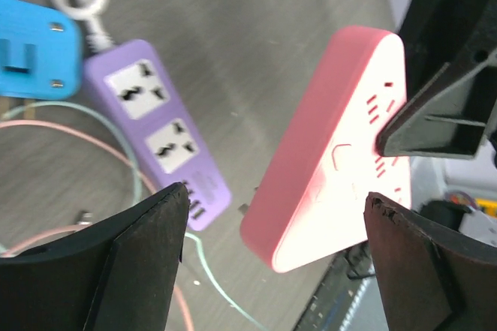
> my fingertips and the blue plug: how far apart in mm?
183 millimetres
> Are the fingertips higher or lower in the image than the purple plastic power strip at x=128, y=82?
lower
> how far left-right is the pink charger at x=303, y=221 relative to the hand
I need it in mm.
right by 13 millimetres
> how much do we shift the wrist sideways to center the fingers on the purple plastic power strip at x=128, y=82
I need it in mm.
left by 106 millimetres
